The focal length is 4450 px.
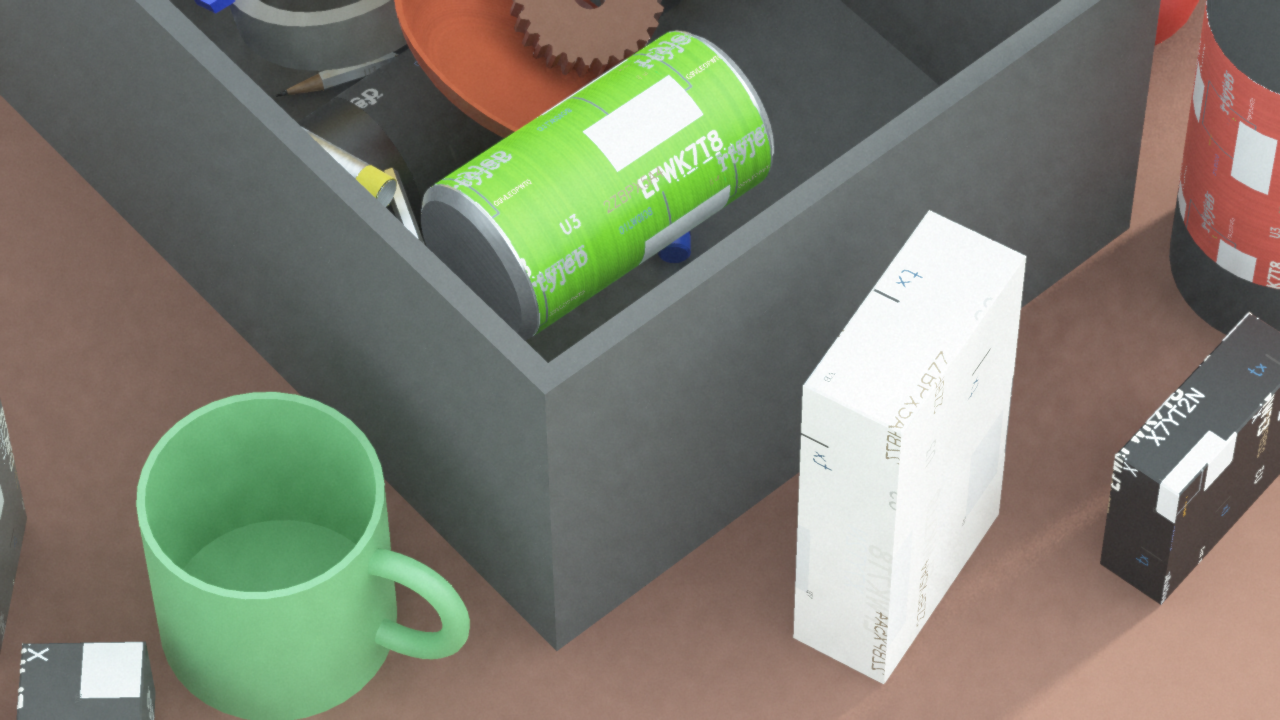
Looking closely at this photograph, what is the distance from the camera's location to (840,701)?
1653 millimetres

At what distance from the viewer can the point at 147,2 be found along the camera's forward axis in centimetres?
162.9

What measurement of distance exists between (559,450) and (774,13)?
33.8 cm

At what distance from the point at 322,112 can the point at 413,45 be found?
7.9 centimetres

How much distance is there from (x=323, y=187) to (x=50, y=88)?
0.730 ft

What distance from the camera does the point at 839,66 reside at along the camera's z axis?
1822 millimetres

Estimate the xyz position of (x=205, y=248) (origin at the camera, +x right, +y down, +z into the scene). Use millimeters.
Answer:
(-169, -43, 1725)

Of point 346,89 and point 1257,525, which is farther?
point 346,89

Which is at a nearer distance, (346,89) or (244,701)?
(244,701)

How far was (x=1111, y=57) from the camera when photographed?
166.3 cm

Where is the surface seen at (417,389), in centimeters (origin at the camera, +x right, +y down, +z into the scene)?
(-8.1, 1.1, 162.5)

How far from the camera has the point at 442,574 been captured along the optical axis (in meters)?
1.687

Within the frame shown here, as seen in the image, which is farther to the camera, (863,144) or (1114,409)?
(1114,409)

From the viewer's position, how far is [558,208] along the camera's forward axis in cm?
160.1

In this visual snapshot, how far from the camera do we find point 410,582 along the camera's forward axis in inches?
62.97

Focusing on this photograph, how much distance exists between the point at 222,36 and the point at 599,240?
288 mm

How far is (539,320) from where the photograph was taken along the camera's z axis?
1610mm
